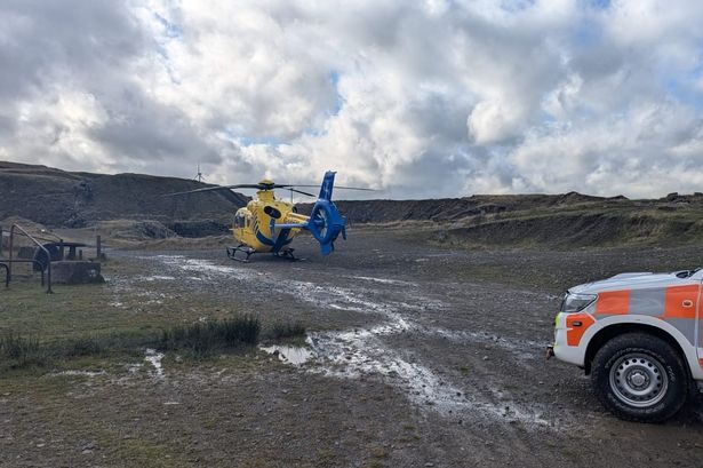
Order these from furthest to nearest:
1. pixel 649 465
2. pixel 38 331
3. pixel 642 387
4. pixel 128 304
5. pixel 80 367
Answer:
1. pixel 128 304
2. pixel 38 331
3. pixel 80 367
4. pixel 642 387
5. pixel 649 465

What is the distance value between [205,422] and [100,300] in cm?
936

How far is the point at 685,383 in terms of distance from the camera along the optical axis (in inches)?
205

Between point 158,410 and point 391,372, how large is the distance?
3.05m

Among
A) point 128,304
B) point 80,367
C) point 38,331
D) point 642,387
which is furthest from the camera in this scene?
point 128,304

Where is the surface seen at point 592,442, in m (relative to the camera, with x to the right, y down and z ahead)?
(2.21, 1.91, 4.93)

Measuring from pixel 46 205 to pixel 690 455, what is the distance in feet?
284

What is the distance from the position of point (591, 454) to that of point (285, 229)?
23.4m

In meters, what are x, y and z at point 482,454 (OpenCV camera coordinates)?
(1.14, 1.91, 4.66)

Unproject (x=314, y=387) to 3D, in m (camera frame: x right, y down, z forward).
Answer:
(-0.45, 1.88, 6.61)

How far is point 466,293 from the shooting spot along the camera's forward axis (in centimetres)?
1540

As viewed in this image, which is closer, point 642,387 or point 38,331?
point 642,387

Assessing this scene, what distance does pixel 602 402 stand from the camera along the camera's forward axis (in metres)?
5.60

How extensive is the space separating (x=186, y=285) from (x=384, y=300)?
6.76m

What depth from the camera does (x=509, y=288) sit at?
16094mm

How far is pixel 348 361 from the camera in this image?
26.1ft

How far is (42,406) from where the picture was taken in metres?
5.72

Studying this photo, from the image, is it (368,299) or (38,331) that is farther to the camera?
(368,299)

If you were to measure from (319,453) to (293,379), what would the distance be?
90.5 inches

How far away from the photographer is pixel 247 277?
20.3m

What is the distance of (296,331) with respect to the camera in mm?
9547

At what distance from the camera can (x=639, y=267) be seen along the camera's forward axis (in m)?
17.0
